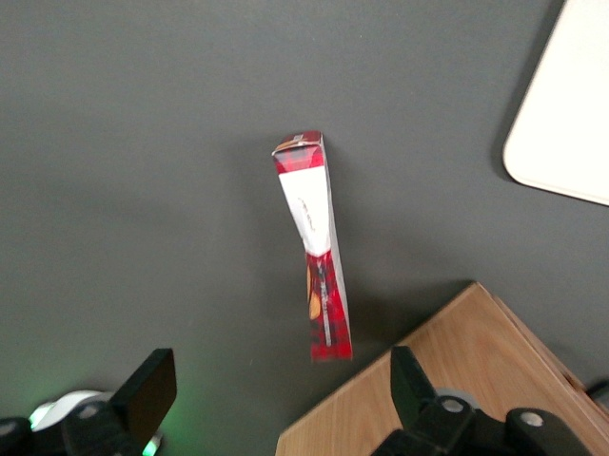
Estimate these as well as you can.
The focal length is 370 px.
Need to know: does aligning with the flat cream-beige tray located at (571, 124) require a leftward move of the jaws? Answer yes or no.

no

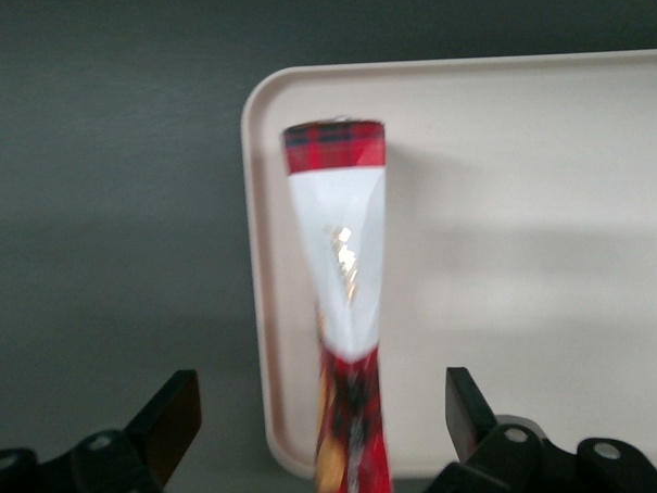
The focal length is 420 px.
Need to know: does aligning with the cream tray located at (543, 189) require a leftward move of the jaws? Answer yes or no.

no

